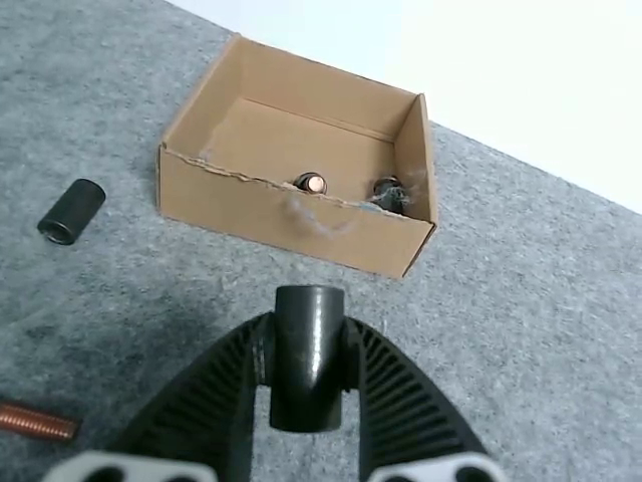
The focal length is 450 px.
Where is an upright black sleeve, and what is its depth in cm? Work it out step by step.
Position in the image: (306, 363)
Opposite edges: (302, 285), (302, 432)
Apparent size = 432 - 285 = 147 px
Physical size ≈ 3.7 cm
Depth = focal length × physical size / apparent size = 450 × 3.7 / 147 = 11.3 cm
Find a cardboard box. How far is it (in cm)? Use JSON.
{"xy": [232, 206], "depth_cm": 24.5}
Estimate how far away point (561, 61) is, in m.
0.379
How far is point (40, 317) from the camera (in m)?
0.200
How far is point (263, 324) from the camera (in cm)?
12.1
